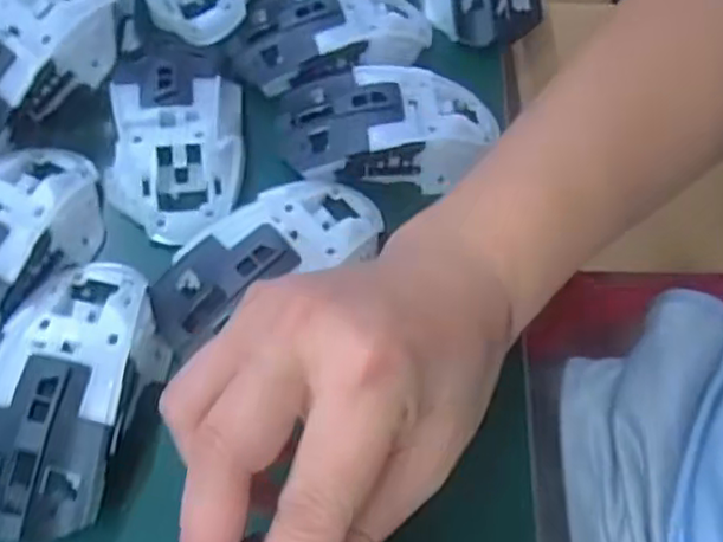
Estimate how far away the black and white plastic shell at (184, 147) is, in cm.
39.5
